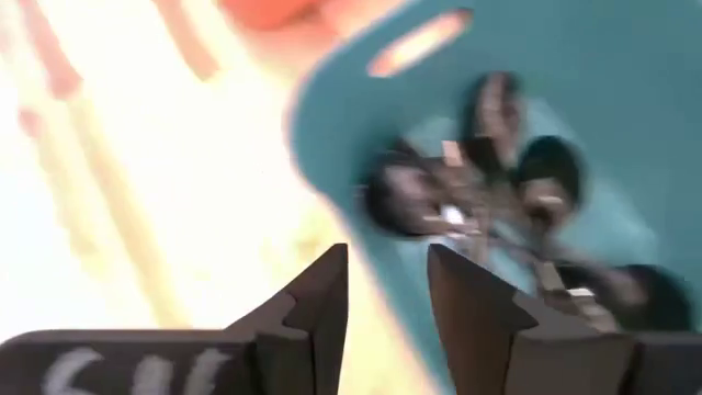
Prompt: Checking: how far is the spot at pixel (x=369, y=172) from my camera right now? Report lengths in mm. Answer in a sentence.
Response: Seen from the camera, the spot at pixel (x=369, y=172) lies at a depth of 266 millimetres.

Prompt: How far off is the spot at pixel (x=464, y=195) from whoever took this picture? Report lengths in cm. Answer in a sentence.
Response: The z-distance from the camera to the spot at pixel (x=464, y=195) is 24.9 centimetres.

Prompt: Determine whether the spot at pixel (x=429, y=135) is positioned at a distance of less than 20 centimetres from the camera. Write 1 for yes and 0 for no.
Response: 0

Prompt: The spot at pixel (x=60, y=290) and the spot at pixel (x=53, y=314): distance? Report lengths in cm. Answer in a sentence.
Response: A straight line from the spot at pixel (x=60, y=290) to the spot at pixel (x=53, y=314) would be 2.0 centimetres long.

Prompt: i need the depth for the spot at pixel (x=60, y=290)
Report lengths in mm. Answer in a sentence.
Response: Looking through the camera, the spot at pixel (x=60, y=290) is about 299 millimetres away.

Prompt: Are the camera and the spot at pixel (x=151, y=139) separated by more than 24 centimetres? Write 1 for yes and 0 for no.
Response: 1

